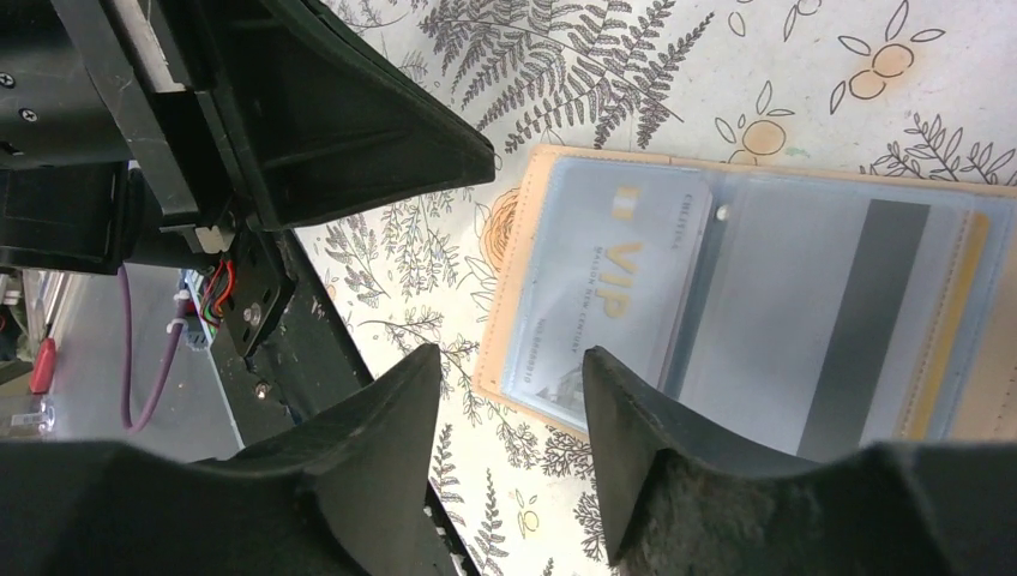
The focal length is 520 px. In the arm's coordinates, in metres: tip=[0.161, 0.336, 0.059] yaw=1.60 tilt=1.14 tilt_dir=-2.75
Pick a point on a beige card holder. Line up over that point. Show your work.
Beige card holder: at (986, 411)
Going straight down, the gripper lands at: (603, 358)
Gap right in the image ≈ 0.105 m
Gap up in the image ≈ -0.014 m
Image right, in the arm's axes = (cos(yaw), sin(yaw)) = (cos(1.60), sin(1.60)) = (-0.029, 1.000)
Image up, in the arm's axes = (-sin(yaw), cos(yaw)) = (-1.000, -0.029)
Move = gap right × image right + gap up × image up = 0.105 × (-0.029, 1.000) + (-0.014) × (-1.000, -0.029) = (0.011, 0.105) m
New position = tip + move = (0.161, 0.336) + (0.011, 0.105) = (0.172, 0.441) m
Length of the move = √(0.011² + 0.105²) = 0.106 m
Lined up before moving (within 0.02 m)? 0.106 ≥ 0.02, so no
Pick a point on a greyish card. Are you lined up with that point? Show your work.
Greyish card: at (626, 210)
Going straight down, the gripper lands at: (603, 358)
Gap right in the image ≈ 0.013 m
Gap up in the image ≈ 0.054 m
Image right, in the arm's axes = (cos(yaw), sin(yaw)) = (cos(1.60), sin(1.60)) = (-0.029, 1.000)
Image up, in the arm's axes = (-sin(yaw), cos(yaw)) = (-1.000, -0.029)
Move = gap right × image right + gap up × image up = 0.013 × (-0.029, 1.000) + 0.054 × (-1.000, -0.029) = (-0.054, 0.011) m
New position = tip + move = (0.161, 0.336) + (-0.054, 0.011) = (0.107, 0.347) m
Length of the move = √((-0.054)² + 0.011²) = 0.055 m
Lined up (within 0.02 m)? 0.055 ≥ 0.02, so no
